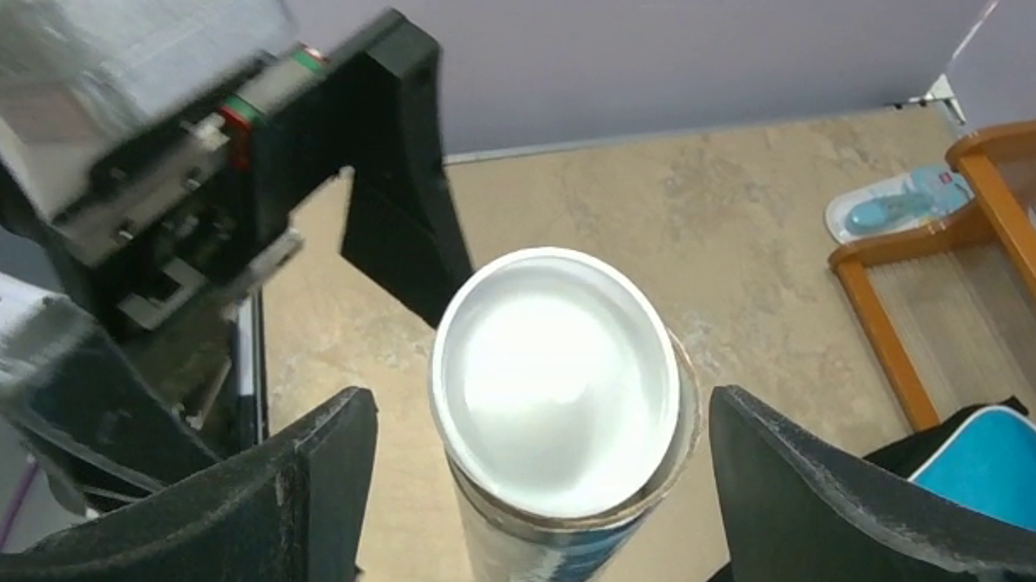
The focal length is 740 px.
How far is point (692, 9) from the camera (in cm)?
66.1
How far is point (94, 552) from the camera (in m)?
0.068
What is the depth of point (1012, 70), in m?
0.720
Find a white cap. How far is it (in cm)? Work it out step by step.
Location: (554, 363)
Edges: (554, 249), (554, 516)
Size in pixels = 516 - 249 = 267 px
Actual size ~ 6.5 cm
Distance = focal length * actual size / size in pixels = 740 * 6.5 / 267 = 18.0 cm
